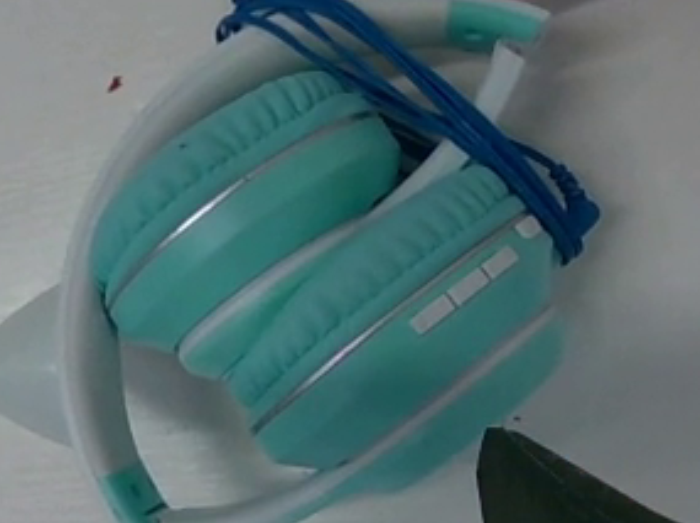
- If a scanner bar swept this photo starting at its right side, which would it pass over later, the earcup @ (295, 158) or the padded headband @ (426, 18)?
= the earcup
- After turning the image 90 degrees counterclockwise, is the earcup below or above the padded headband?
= below
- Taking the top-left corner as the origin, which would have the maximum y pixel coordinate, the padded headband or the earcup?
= the earcup
